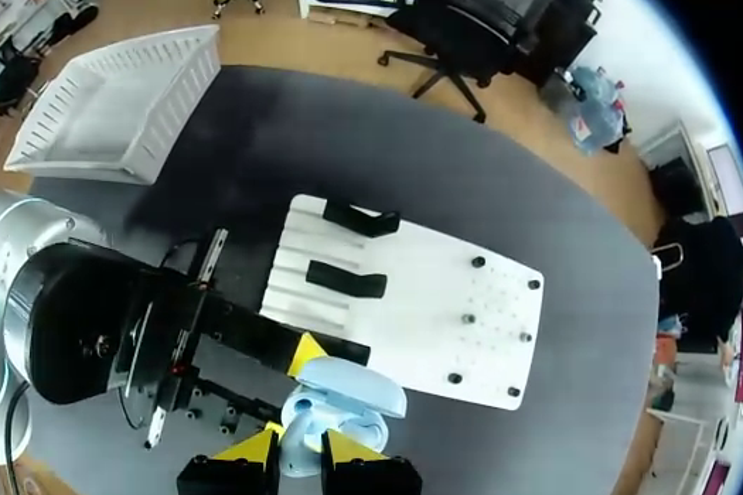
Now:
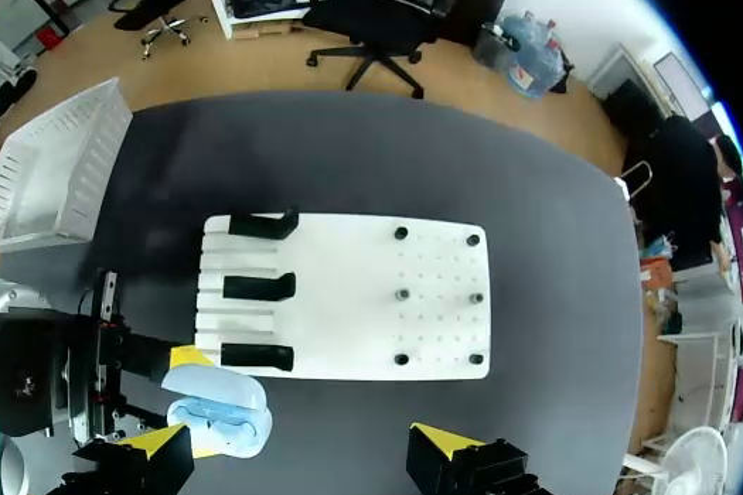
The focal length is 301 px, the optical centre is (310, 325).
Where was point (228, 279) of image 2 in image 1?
[314, 263]
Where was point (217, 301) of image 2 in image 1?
[293, 282]
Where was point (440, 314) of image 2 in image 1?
[494, 345]
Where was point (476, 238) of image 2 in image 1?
[536, 283]
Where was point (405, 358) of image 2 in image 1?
[458, 378]
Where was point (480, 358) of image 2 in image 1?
[517, 392]
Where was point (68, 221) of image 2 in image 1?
[137, 158]
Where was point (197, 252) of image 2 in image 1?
[276, 227]
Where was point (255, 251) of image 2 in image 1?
[341, 241]
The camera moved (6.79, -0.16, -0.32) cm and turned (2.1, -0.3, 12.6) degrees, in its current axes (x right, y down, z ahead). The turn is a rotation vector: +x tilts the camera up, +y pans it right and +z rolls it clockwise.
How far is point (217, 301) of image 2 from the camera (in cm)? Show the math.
Same point in image 1: (293, 282)
Lens distortion: small
Without the rotation = (293, 282) rotated by (-2.1, 0.3, -12.6) degrees = (287, 298)
Shift in x = 287 - 217 = 70 px
Pixels from centre = 287 - 310 = -23 px
Depth = (focal length * move right - pixels from centre * move ahead) / shift = (301 * 6.79 - (-23) * (-0.32)) / 70 = (2043.79 - 7.36) / 70 = 2036.43 / 70 = 29.1 cm
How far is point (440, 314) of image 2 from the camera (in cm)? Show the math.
Same point in image 1: (494, 345)
Lens distortion: too large to triangulate
Depth by eye ~ 27.2 cm
